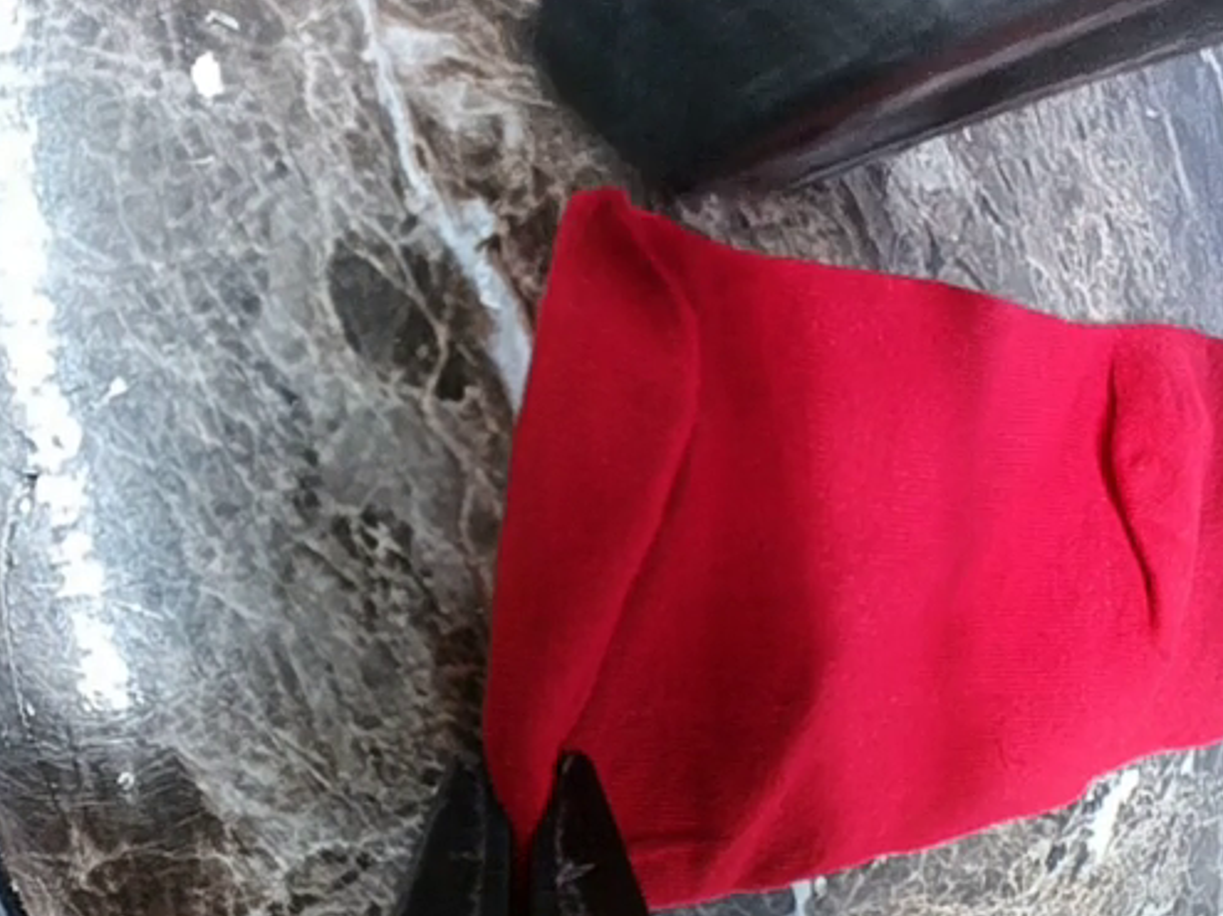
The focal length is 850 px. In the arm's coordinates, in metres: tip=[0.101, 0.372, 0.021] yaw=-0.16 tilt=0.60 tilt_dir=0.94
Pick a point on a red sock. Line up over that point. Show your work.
Red sock: pixel (875, 558)
Where the gripper would land: (487, 760)
Offset right in the picture: about 0.046 m
Offset up in the picture: about 0.021 m
Picture right, in the arm's axes = (cos(yaw), sin(yaw)) = (cos(-0.16), sin(-0.16)) = (0.987, -0.159)
Picture up, in the arm's axes = (-sin(yaw), cos(yaw)) = (0.159, 0.987)
Move = offset right * picture right + offset up * picture up = 0.046 * (0.987, -0.159) + 0.021 * (0.159, 0.987) = (0.049, 0.013) m
Target = tip + move = (0.101, 0.372) + (0.049, 0.013) = (0.150, 0.385) m
Distance to move = sqrt(0.049^2 + 0.013^2) = 0.051 m
Lined up before the move (within 0.02 m)? 0.051 >= 0.02, so no
